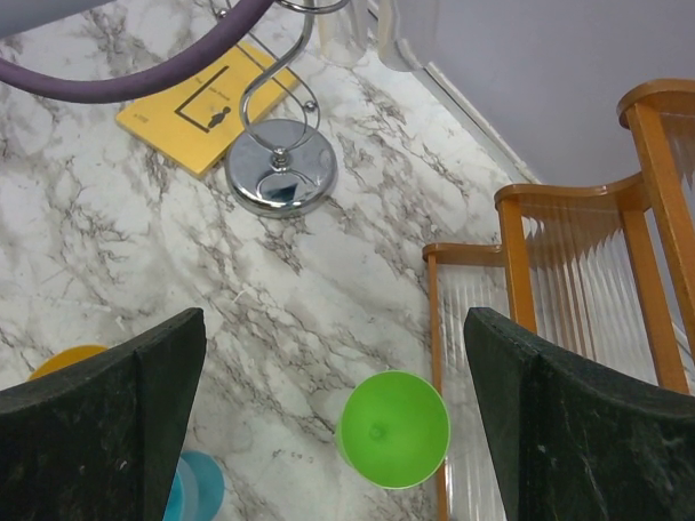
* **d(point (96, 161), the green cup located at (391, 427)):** 20 inches
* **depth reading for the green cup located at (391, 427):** 17 inches
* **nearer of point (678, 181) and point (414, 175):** Point (678, 181)
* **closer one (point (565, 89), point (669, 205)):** Point (669, 205)
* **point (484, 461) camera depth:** 19 inches
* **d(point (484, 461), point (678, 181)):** 13 inches
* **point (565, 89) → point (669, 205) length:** 13 inches
